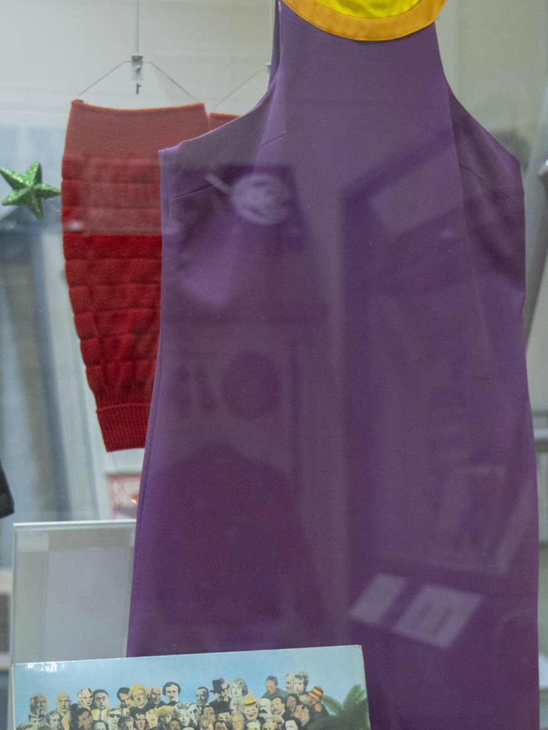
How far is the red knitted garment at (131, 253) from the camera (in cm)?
104.8
